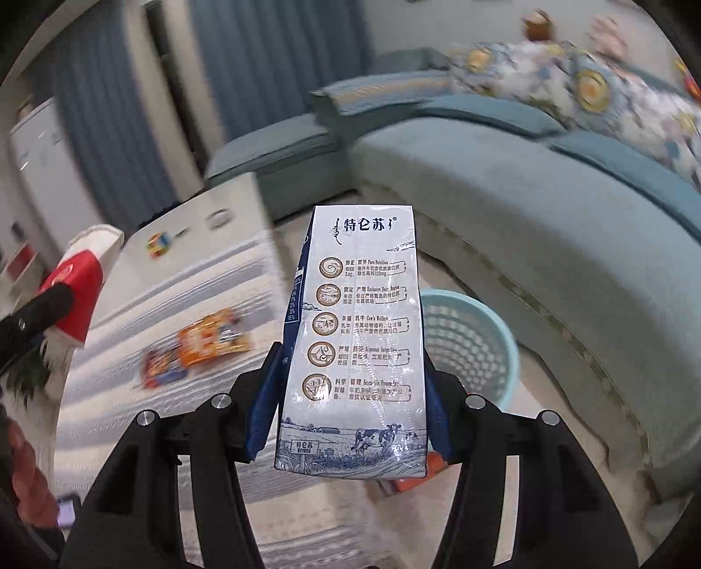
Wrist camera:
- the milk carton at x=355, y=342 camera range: 105 mm
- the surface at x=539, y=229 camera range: 443 mm
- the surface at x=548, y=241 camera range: 429 mm
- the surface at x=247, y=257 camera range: 545 mm
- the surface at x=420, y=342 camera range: 103 mm
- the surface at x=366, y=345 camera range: 104 mm
